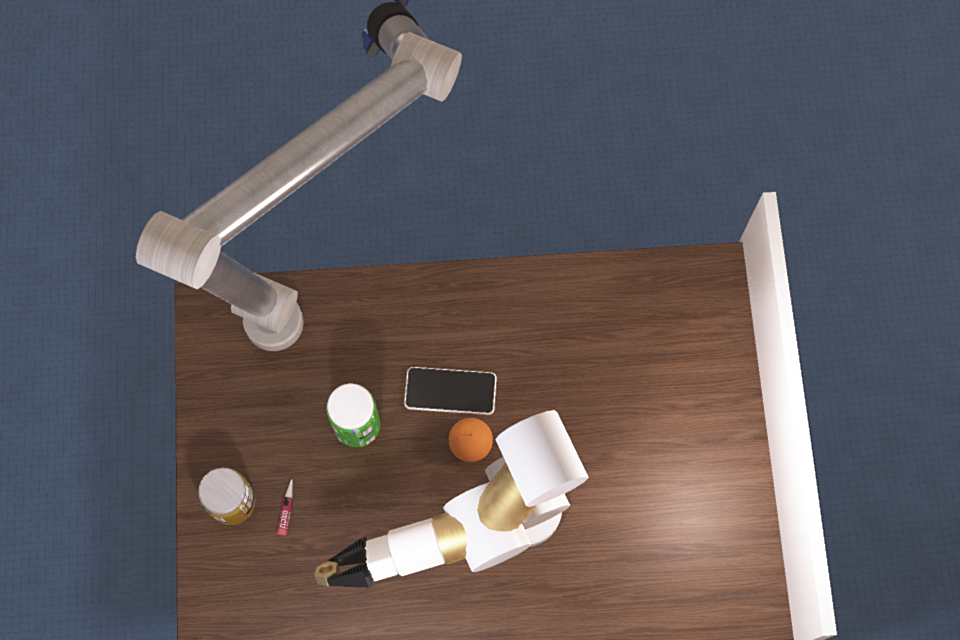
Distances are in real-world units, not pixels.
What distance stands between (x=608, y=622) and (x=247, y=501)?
0.595 m

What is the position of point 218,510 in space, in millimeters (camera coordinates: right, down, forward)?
(-401, 292, 2229)

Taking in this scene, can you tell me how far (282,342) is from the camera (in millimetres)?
2379

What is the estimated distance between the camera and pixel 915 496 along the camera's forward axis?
3.146m

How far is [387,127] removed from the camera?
340.2cm

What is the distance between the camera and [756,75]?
344.2cm

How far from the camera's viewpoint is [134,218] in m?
3.335

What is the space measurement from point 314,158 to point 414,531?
543mm

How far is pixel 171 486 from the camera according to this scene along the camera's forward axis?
3.152 metres

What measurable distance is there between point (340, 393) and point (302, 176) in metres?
0.450

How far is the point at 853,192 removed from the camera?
132.06 inches

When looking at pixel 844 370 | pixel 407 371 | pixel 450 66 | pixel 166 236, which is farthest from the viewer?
pixel 844 370

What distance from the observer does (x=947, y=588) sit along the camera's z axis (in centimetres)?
308.8

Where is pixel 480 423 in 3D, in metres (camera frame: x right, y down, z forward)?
(0.001, 0.165, 2.316)

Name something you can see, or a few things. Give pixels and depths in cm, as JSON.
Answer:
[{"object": "nut", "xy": [326, 572], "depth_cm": 208.7}, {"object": "marker", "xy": [285, 511], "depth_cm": 231.4}]

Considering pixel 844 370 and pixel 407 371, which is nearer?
pixel 407 371

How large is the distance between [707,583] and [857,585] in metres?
0.920

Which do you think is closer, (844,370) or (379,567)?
(379,567)
